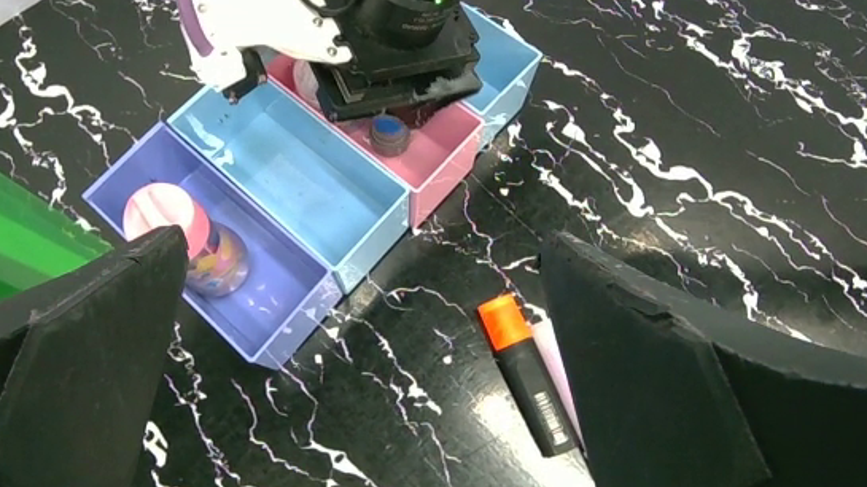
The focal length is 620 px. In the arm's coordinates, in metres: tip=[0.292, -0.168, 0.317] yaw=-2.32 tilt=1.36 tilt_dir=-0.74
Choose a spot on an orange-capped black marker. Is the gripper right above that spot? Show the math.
Orange-capped black marker: pixel (519, 360)
Where the gripper would land: (393, 405)
Error right in the image ≈ 0.084 m
Error up in the image ≈ 0.027 m
Image right, in the arm's axes = (cos(yaw), sin(yaw)) = (cos(-2.32), sin(-2.32)) = (-0.681, -0.732)
Image up, in the arm's axes = (-sin(yaw), cos(yaw)) = (0.732, -0.681)
Move = error right × image right + error up × image up = 0.084 × (-0.681, -0.732) + 0.027 × (0.732, -0.681) = (-0.037, -0.080) m
Goal = tip + move = (0.292, -0.168) + (-0.037, -0.080) = (0.255, -0.248) m
Length of the move = √((-0.037)² + (-0.080)²) = 0.088 m
Lined up (within 0.02 m)? 0.088 ≥ 0.02, so no
